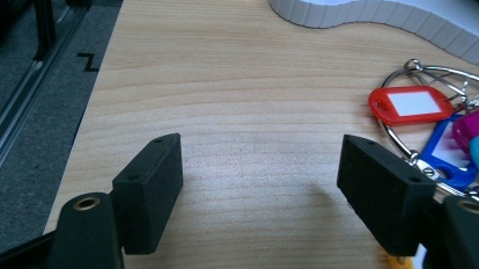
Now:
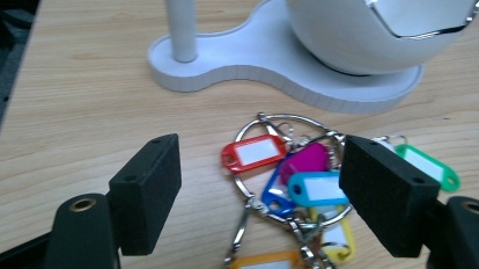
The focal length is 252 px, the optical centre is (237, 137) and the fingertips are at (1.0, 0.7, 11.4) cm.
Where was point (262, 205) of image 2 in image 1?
[431, 168]
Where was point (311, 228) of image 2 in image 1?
out of view
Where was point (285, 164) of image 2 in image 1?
[456, 123]
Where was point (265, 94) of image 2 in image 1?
[410, 43]
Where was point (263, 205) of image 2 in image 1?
[432, 169]
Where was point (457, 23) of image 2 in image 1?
out of view
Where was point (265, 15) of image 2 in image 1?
out of view
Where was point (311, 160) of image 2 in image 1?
out of view
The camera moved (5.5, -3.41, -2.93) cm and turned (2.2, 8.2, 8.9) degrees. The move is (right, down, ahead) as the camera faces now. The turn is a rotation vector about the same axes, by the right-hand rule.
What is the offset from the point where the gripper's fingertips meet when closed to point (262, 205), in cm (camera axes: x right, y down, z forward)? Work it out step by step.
Match in image 1: (431, 168)
Lens distortion: small
Without the rotation = (431, 168) rotated by (-2.2, -8.2, -8.9) degrees = (382, 149)
Shift in x = 382 - 262 = 120 px
Pixels from centre = 382 - 237 = 145 px
Depth = (focal length · move right - pixels from centre · move ahead) / shift = (252 · 5.5 - 145 · (-2.93)) / 120 = (1386 - (-424.85)) / 120 = 1810.85 / 120 = 15.1 cm
Right of the camera = (x - centre x) · depth / focal length = (262 - 237) · 15.1 / 252 = 1.5 cm
Down from the camera = (y - centre y) · depth / focal length = (205 - 137) · 15.1 / 252 = 4.1 cm
Offset = (right, down, depth) - fingertips = (1.5, 4.1, 15.1) - (1.0, 0.7, 11.4) = (0.5, 3.4, 3.7) cm
Between the fingers? no
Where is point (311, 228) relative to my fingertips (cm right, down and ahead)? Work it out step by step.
Match in image 1: out of view, so can't triangulate
Estimated depth ≈ 14.5 cm
Right of the camera = (x - centre x) · depth / focal length = (311 - 237) · 14.5 / 252 = 4.3 cm
Down from the camera = (y - centre y) · depth / focal length = (228 - 137) · 14.5 / 252 = 5.2 cm
Offset = (right, down, depth) - fingertips = (4.3, 5.2, 14.5) - (1.0, 0.7, 11.4) = (3.3, 4.5, 3.1) cm
Between the fingers? no
